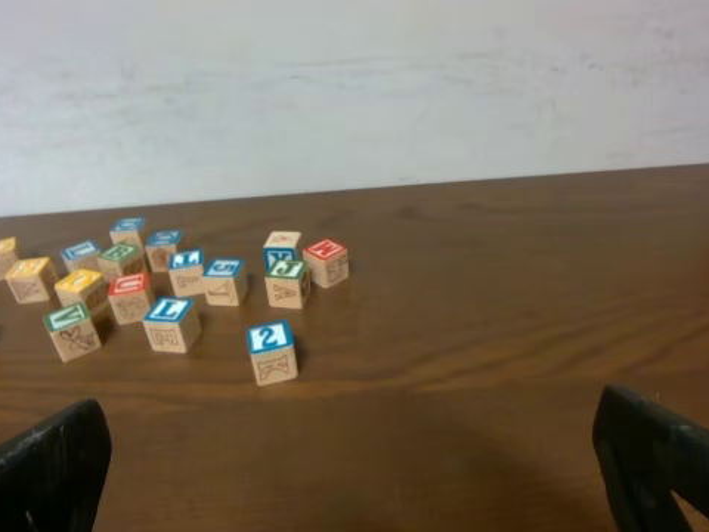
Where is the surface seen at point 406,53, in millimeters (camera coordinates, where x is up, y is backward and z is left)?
(238, -537, -59)

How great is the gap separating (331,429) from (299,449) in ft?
0.079

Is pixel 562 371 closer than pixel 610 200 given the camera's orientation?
Yes

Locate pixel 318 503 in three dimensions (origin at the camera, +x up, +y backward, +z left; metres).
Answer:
(-0.128, -0.257, 0.020)

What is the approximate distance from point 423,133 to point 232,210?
0.251m

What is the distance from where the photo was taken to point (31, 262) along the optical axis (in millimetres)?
437

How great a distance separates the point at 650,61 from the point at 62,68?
669mm

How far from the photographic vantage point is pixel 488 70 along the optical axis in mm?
550

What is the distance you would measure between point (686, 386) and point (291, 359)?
0.849 feet

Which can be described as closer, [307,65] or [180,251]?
[180,251]

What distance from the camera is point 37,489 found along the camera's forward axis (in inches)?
2.80

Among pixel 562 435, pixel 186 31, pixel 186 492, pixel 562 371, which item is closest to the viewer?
pixel 186 492

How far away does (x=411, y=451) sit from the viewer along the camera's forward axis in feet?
0.928

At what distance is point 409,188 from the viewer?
611mm

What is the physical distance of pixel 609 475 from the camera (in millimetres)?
92

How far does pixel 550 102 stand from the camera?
1.882ft

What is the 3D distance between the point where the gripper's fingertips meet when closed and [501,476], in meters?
0.208

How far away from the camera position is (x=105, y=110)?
1.798 feet

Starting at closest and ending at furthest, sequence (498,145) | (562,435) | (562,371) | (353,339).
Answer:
(562,435)
(562,371)
(353,339)
(498,145)

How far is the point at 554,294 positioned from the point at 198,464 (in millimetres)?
303

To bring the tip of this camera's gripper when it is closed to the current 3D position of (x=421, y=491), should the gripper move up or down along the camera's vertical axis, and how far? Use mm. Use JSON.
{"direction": "down", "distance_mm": 88}

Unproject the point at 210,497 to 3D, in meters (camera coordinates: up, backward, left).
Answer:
(-0.128, -0.263, 0.080)

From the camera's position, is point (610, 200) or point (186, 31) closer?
point (186, 31)

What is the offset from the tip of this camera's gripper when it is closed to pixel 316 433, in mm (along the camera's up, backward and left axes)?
(-69, -201, 21)

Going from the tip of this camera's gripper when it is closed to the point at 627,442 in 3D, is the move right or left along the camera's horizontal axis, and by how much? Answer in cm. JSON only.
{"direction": "right", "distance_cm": 5.1}

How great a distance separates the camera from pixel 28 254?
515 millimetres

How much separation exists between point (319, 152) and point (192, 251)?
0.227 metres
